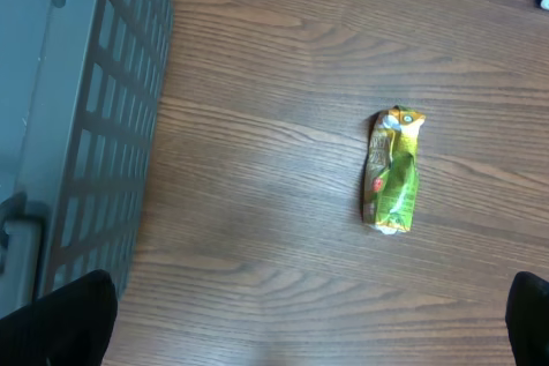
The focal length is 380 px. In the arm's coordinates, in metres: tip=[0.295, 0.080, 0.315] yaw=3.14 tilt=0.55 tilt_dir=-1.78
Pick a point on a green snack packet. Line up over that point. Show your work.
Green snack packet: pixel (390, 176)
Where the gripper would land: (267, 213)
Gap right in the picture ≈ 0.124 m
Gap up in the picture ≈ 0.042 m
Picture right, in the arm's axes = (cos(yaw), sin(yaw)) = (cos(3.14), sin(3.14)) = (-1.000, 0.002)
Picture up, in the arm's axes = (-sin(yaw), cos(yaw)) = (-0.002, -1.000)
Move = gap right * picture right + gap up * picture up = 0.124 * (-1.000, 0.002) + 0.042 * (-0.002, -1.000) = (-0.124, -0.042) m
Goal = tip + move = (0.295, 0.080) + (-0.124, -0.042) = (0.171, 0.038) m
Distance to move = sqrt((-0.124)^2 + (-0.042)^2) = 0.131 m
Already lined up (within 0.02 m)? 0.131 >= 0.02, so no
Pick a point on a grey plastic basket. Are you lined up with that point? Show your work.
Grey plastic basket: pixel (49, 82)
Where the gripper would land: (267, 213)
Gap right in the picture ≈ -0.109 m
Gap up in the picture ≈ 0.075 m
Picture right, in the arm's axes = (cos(yaw), sin(yaw)) = (cos(3.14), sin(3.14)) = (-1.000, 0.002)
Picture up, in the arm's axes = (-sin(yaw), cos(yaw)) = (-0.002, -1.000)
Move = gap right * picture right + gap up * picture up = -0.109 * (-1.000, 0.002) + 0.075 * (-0.002, -1.000) = (0.109, -0.075) m
Goal = tip + move = (0.295, 0.080) + (0.109, -0.075) = (0.404, 0.005) m
Distance to move = sqrt(0.109^2 + (-0.075)^2) = 0.132 m
Lined up (within 0.02 m)? 0.132 >= 0.02, so no
